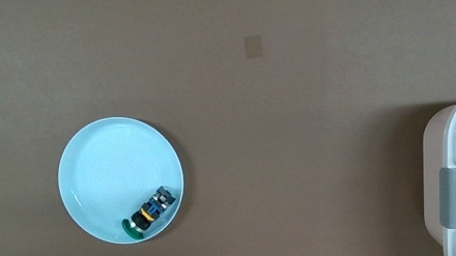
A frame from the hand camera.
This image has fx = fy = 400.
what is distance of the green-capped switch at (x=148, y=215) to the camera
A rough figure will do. about 56 centimetres
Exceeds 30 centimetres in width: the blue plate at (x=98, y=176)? no
